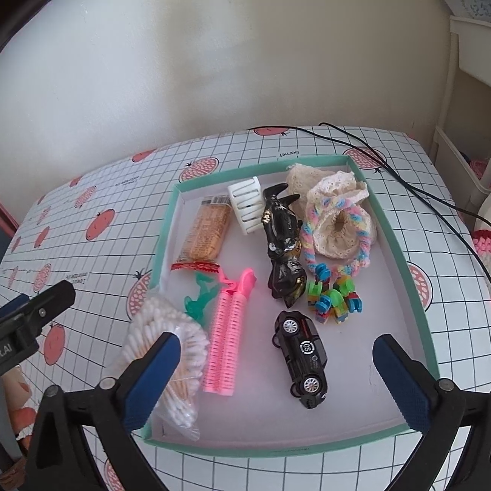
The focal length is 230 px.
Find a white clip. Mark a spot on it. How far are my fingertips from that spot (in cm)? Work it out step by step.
Where the fingertips would meet: at (276, 330), depth ≈ 12.9 cm
White clip: at (246, 204), depth ≈ 21.3 cm
Forward = object depth - fingertip depth = 21.3 - 12.9 = 8.4 cm
Right of the fingertips ≈ -2.8 cm
Down from the fingertips ≈ -9.5 cm
Straight-line distance = √(forward² + right² + down²) = √(8.4² + (-2.8)² + (-9.5)²) = 13.0 cm
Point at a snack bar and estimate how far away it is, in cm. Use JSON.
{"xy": [206, 230], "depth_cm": 22.6}
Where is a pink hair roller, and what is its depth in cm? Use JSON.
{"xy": [229, 332], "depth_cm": 17.3}
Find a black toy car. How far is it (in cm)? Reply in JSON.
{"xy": [303, 357], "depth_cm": 14.8}
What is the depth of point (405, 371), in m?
0.071
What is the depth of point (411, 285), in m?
0.169
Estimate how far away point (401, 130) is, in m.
0.391
